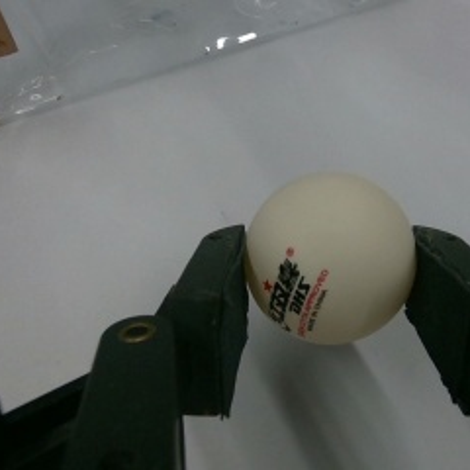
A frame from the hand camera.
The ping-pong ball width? Around 3.1 cm
